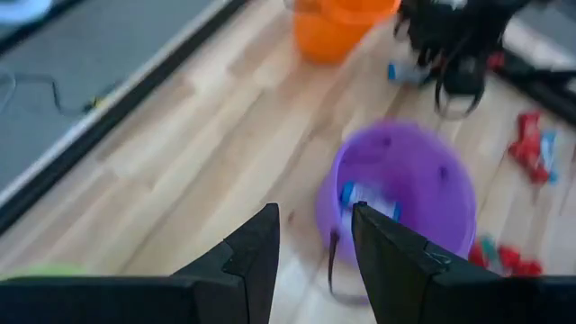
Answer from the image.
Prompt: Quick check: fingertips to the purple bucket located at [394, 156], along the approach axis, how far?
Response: 28.2 cm or so.

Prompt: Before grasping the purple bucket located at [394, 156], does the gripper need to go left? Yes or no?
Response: no

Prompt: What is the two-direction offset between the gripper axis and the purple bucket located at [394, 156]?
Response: It's 13.1 cm to the right and 7.0 cm down in the gripper's frame.

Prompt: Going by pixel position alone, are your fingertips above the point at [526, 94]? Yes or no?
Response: No.

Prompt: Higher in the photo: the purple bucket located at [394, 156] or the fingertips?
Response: In the photo, the purple bucket located at [394, 156] appears higher than the fingertips.

